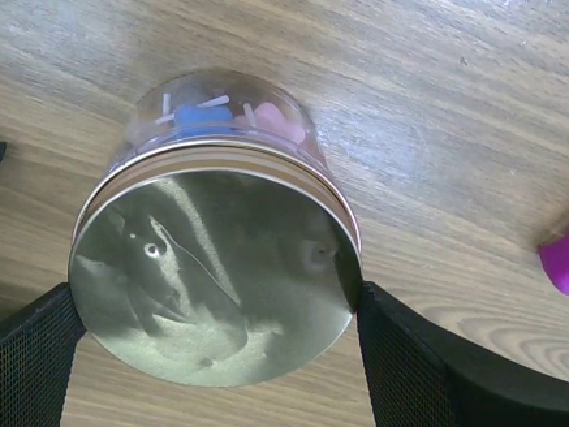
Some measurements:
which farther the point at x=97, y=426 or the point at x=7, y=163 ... the point at x=97, y=426
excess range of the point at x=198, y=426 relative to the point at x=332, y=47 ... 114 millimetres
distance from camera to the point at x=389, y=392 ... 119 millimetres
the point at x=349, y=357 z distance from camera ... 270 millimetres
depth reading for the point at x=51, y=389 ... 117 millimetres
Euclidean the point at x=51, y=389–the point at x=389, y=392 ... 80 millimetres
